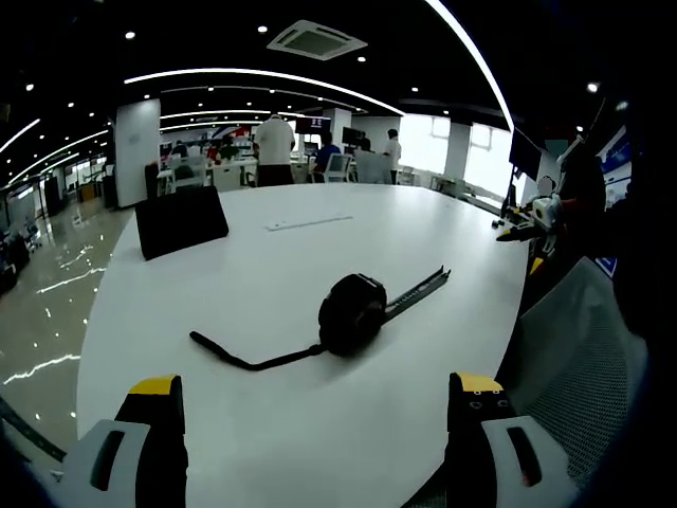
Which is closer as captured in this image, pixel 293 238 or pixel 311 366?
pixel 311 366

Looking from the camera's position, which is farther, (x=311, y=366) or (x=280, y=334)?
(x=280, y=334)

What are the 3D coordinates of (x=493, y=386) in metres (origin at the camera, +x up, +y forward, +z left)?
(-0.058, 0.075, -0.081)

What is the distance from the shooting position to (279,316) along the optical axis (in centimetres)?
29.9

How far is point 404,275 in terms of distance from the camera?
0.420m

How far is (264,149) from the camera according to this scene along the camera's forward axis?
2433mm

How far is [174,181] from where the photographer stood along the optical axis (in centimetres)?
234.4

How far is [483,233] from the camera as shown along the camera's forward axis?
30.80 inches

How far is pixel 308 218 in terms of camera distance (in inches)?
25.81

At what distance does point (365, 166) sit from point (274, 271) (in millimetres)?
2042

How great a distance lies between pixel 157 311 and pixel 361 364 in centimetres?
30.3

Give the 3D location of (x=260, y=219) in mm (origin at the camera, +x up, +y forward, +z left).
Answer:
(137, 620, 191)

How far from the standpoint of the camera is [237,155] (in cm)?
329.5

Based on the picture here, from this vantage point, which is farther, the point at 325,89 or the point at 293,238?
the point at 325,89

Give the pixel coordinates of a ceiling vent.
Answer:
(315, 39)

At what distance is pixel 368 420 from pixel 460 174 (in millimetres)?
6021

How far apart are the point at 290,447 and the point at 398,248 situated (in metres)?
0.481

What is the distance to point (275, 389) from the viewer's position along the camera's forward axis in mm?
204
